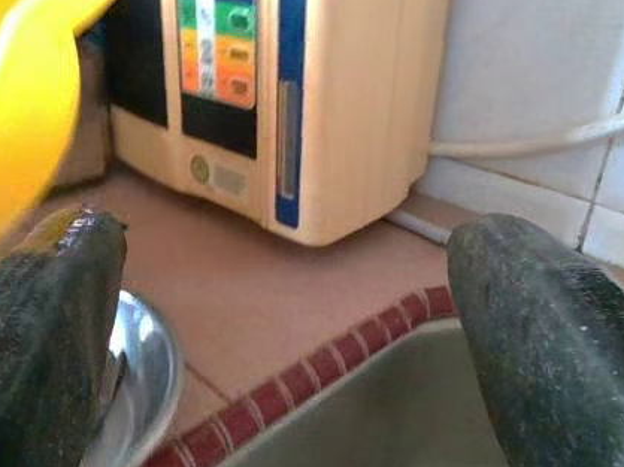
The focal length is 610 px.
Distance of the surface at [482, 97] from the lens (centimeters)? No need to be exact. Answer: roughly 43cm
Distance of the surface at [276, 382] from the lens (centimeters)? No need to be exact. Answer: roughly 29cm
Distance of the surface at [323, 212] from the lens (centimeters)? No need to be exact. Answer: roughly 35cm
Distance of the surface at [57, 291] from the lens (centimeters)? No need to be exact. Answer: roughly 7cm
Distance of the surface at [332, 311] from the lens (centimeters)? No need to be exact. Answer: roughly 34cm
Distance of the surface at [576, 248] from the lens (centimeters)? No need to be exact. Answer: roughly 42cm
